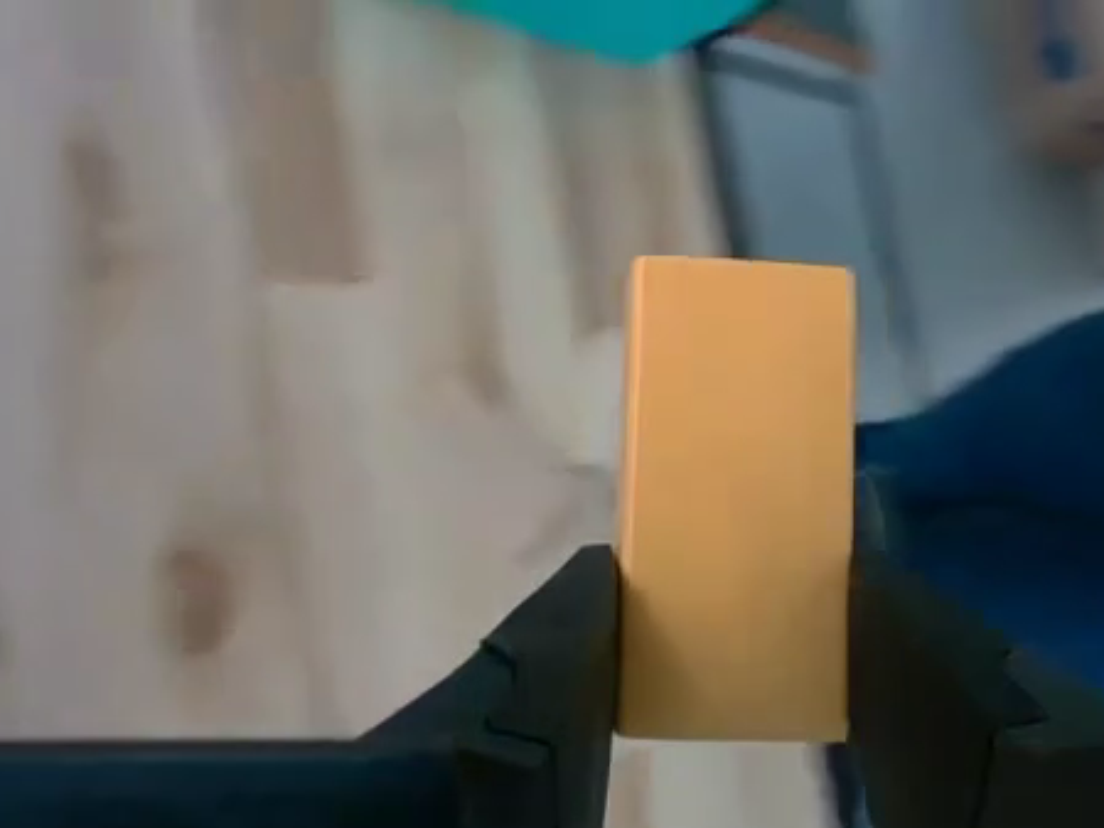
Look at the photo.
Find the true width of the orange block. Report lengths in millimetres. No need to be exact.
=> 30mm
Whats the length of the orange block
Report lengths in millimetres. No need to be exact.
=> 63mm
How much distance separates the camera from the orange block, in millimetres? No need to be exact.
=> 104mm
